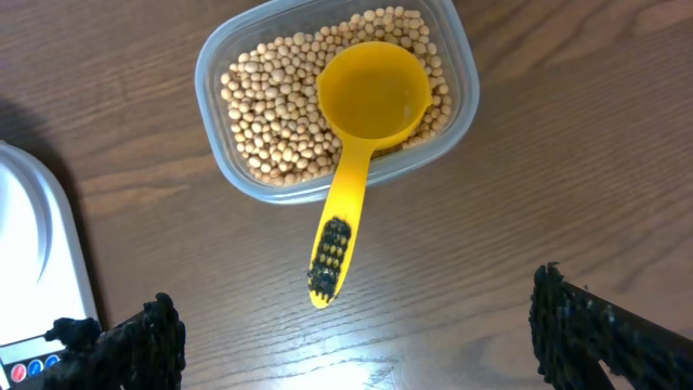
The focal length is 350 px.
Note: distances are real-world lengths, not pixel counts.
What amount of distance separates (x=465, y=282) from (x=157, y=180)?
255 millimetres

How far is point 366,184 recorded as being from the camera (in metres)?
0.207

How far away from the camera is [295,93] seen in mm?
230

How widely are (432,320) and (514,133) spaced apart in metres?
0.156

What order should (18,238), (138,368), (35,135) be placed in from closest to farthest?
(138,368) → (18,238) → (35,135)

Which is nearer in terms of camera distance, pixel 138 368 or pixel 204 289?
pixel 138 368

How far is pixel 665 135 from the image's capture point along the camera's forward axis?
26.2 centimetres

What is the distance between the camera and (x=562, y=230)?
0.264m

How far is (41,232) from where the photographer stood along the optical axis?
25.3 centimetres

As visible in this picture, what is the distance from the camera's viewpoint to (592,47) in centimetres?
26.6

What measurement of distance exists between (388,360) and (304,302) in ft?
0.254

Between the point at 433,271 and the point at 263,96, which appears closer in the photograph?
the point at 263,96

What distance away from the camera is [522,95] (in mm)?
268

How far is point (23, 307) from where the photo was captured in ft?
0.858

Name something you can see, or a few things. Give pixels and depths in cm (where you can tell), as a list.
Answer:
- clear tub (208, 80)
- scoop (368, 98): 22.1 cm
- beans (271, 119): 22.4 cm

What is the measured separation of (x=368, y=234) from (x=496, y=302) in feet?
0.359

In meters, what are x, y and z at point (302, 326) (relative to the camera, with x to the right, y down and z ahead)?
(-0.031, 0.103, 0.272)

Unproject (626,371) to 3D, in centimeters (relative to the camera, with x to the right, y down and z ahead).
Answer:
(4.9, 3.1, 6.0)
